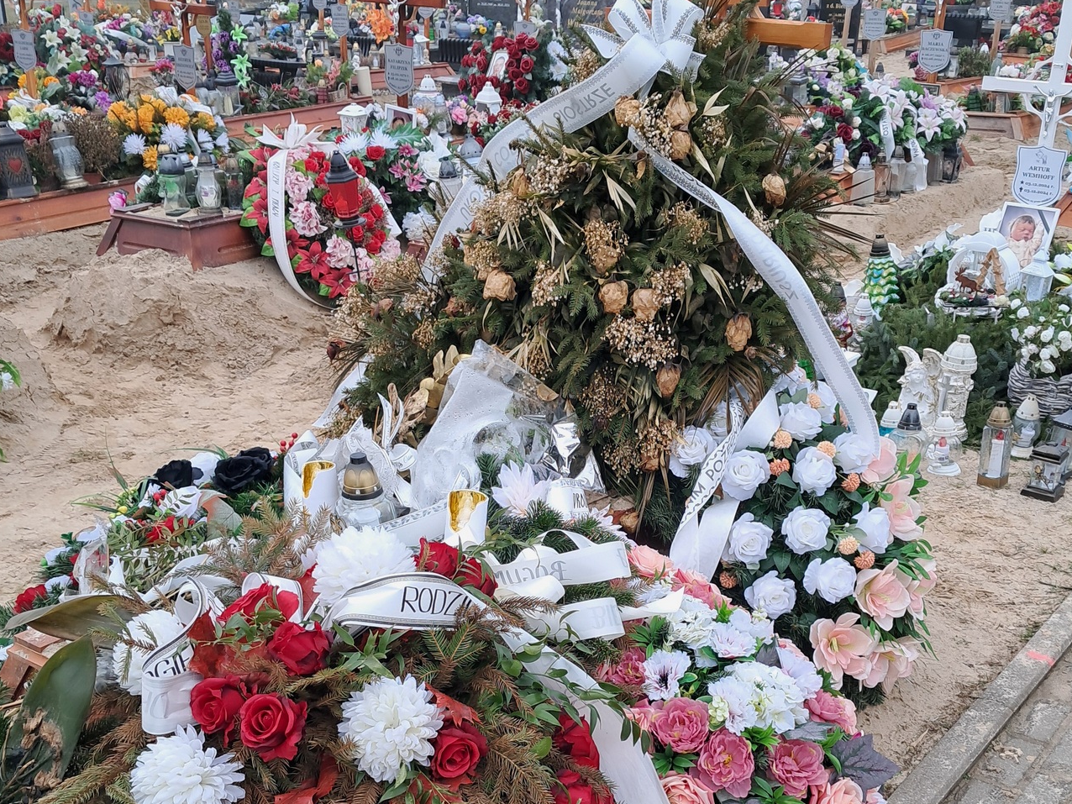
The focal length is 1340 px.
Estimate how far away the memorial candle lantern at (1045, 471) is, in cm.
401.4
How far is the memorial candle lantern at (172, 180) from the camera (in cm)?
676.0
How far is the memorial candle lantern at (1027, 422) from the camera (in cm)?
438.1
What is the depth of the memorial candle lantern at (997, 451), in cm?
413.5
